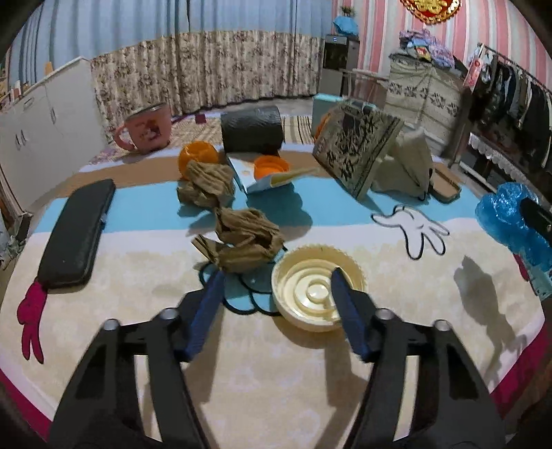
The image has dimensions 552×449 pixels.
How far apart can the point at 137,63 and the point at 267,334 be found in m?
2.32

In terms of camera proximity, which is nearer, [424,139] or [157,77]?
[424,139]

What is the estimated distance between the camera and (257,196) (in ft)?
0.70

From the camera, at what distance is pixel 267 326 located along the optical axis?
0.12 metres

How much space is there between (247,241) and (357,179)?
0.15m

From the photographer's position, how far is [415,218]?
19.9 centimetres

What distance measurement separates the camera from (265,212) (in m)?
0.20

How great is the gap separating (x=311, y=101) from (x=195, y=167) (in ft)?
9.34

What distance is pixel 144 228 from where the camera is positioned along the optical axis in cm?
17.5

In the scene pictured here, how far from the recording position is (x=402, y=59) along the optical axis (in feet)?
4.39

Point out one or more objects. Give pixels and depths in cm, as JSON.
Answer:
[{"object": "striped cartoon-print cloth", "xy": [145, 276], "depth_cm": 13.9}]

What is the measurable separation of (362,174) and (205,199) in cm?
15.6

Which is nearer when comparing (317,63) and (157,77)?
(157,77)

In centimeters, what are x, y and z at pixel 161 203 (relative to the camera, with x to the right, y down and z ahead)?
(-12.0, -1.7, 20.1)

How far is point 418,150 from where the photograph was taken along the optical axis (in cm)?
19.3

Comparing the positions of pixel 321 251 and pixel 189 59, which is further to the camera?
pixel 189 59

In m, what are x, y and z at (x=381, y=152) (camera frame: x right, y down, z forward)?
(0.104, -0.066, 0.186)

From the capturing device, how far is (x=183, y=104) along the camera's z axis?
1.87 metres
